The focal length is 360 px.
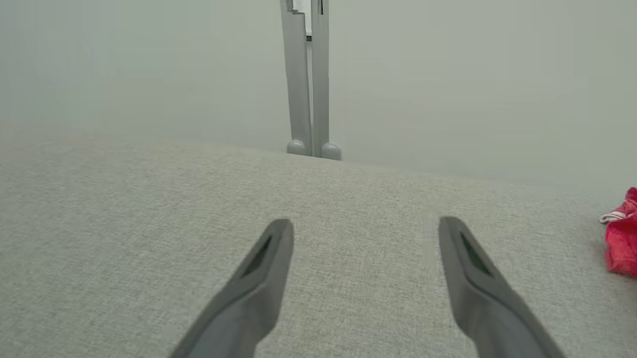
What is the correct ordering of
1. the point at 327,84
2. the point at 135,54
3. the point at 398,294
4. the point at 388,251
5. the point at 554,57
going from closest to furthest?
the point at 398,294 < the point at 388,251 < the point at 554,57 < the point at 327,84 < the point at 135,54

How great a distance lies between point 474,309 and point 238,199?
25.1cm

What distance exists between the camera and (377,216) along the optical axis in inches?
11.36

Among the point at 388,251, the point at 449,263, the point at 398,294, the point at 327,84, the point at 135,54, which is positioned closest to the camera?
the point at 449,263

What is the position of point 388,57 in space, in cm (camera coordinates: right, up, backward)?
(11.9, 20.3, -61.2)

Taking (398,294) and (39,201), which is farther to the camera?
(39,201)

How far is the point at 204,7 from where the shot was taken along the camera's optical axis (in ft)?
2.18

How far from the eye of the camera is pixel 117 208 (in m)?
0.30

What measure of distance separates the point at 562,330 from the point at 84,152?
0.46 metres

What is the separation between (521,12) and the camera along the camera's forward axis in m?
0.52

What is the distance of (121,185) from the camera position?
0.33 m

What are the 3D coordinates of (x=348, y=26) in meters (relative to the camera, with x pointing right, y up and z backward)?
(0.051, 0.249, -0.610)

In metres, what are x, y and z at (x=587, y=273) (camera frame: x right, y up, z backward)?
(0.183, -0.064, -0.227)

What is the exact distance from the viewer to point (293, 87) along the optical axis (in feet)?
2.27

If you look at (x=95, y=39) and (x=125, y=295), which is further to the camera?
(x=95, y=39)

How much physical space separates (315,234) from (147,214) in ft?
0.43

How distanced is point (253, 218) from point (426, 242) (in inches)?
5.18

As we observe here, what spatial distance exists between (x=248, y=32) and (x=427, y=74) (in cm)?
31.8

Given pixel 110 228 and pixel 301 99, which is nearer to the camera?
pixel 110 228

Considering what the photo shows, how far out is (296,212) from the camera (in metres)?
0.29

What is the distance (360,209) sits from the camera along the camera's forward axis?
0.30 meters

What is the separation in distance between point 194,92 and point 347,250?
23.97 inches

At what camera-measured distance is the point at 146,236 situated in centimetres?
26.9
